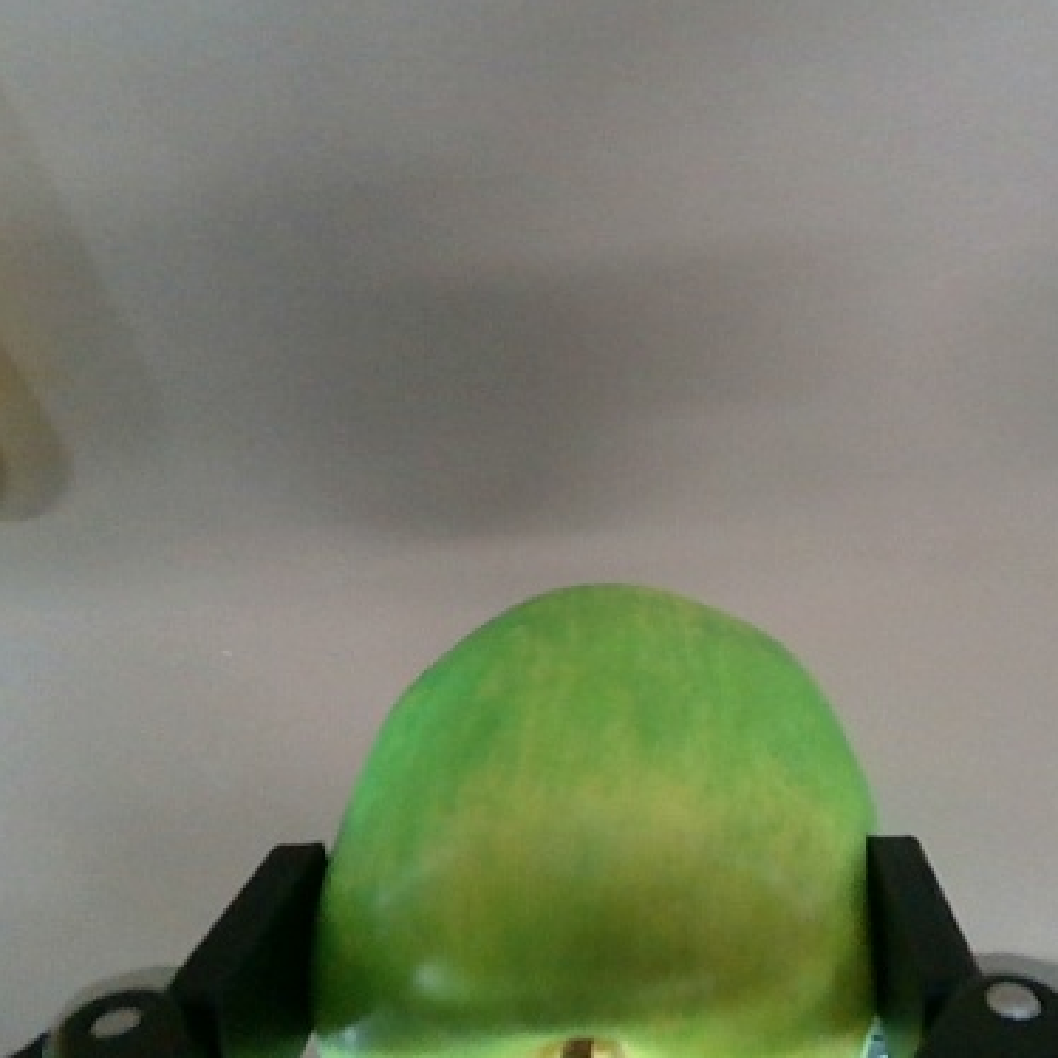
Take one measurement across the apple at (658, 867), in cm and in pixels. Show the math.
Real span ≈ 6.7 cm
Edges: (329, 867), (864, 867)
Span in the image = 864 − 329 = 535 px
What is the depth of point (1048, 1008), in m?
0.11
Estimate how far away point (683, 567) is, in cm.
34.5
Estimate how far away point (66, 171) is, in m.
0.28
